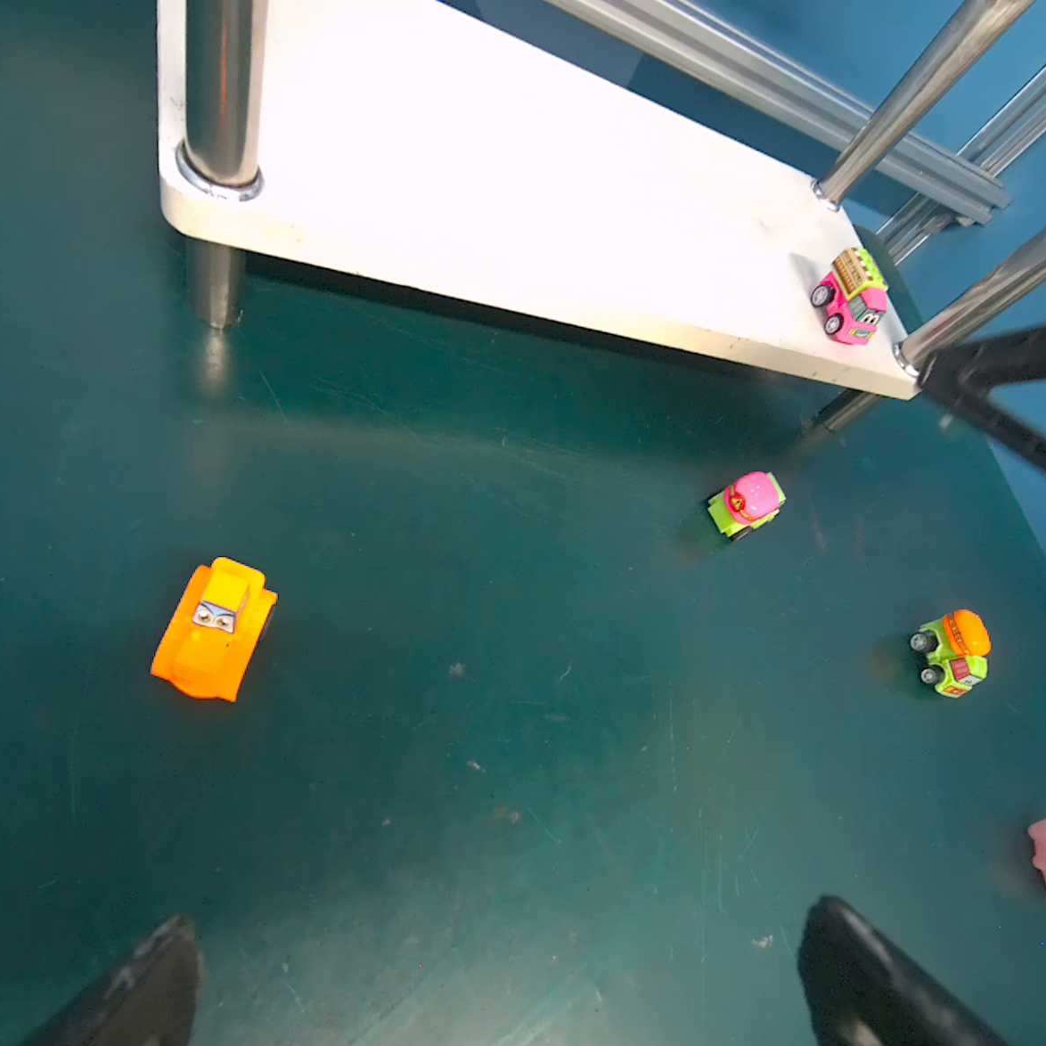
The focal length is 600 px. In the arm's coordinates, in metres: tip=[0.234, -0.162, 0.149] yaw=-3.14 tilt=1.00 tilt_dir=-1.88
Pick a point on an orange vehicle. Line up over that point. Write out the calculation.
Orange vehicle: pixel (226, 603)
Where the gripper would land: (315, 927)
Gap right in the picture ~ -0.048 m
Gap up in the picture ~ 0.090 m
Picture right, in the arm's axes = (cos(yaw), sin(yaw)) = (cos(-3.14), sin(-3.14)) = (-1.000, -0.002)
Picture up, in the arm's axes = (-sin(yaw), cos(yaw)) = (0.002, -1.000)
Move = gap right * picture right + gap up * picture up = -0.048 * (-1.000, -0.002) + 0.090 * (0.002, -1.000) = (0.048, -0.090) m
Target = tip + move = (0.234, -0.162) + (0.048, -0.090) = (0.282, -0.252) m
Length of the move = sqrt(0.048**2 + (-0.090)**2) = 0.102 m
Lined up to begin with (within 0.02 m)? 0.102 >= 0.02, so no
